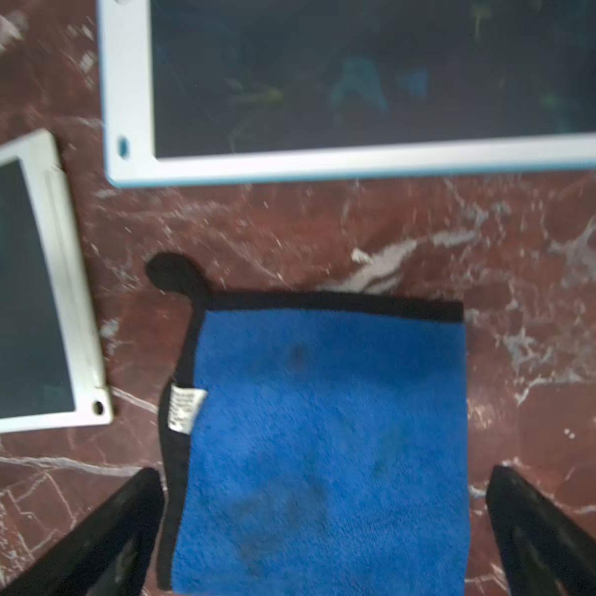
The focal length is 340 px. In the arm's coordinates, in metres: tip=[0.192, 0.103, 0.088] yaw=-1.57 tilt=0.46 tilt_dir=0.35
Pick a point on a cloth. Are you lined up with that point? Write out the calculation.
Cloth: pixel (330, 412)
Spot straight below the gripper: (348, 404)
Gap right in the image ≈ -0.009 m
Gap up in the image ≈ -0.005 m
Image right, in the arm's axes = (cos(yaw), sin(yaw)) = (cos(-1.57), sin(-1.57)) = (0.001, -1.000)
Image up, in the arm's axes = (-sin(yaw), cos(yaw)) = (1.000, 0.001)
Move = gap right × image right + gap up × image up = -0.009 × (0.001, -1.000) + (-0.005) × (1.000, 0.001) = (-0.005, 0.009) m
Target = tip + move = (0.192, 0.103) + (-0.005, 0.009) = (0.187, 0.112) m
Distance to move = √((-0.005)² + 0.009²) = 0.010 m
Lined up (within 0.02 m)? 0.010 < 0.02, so yes
